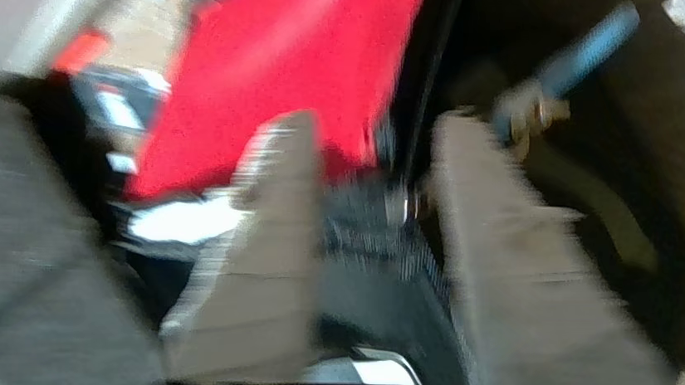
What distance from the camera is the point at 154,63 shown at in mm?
585

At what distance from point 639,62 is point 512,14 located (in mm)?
65

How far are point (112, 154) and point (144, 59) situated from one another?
0.24 m

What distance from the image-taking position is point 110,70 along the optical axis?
2.149ft

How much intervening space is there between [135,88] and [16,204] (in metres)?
0.23

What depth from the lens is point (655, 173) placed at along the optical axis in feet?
0.84

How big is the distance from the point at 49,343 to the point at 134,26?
451mm

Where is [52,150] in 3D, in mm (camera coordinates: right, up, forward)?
(-419, 61, 761)

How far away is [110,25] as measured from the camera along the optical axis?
23.61 inches

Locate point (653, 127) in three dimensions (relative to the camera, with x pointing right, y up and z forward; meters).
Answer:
(0.148, 0.031, 0.255)

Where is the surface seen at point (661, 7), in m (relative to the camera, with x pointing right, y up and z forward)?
(0.139, 0.081, 0.229)

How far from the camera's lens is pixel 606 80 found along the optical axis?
0.852 ft

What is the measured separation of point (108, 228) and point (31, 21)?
35.3 centimetres

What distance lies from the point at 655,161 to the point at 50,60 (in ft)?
2.34

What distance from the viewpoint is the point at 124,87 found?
0.64m

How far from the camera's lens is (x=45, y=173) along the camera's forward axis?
71.1 cm

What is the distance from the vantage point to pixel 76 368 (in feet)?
2.45

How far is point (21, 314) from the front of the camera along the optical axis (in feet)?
2.33
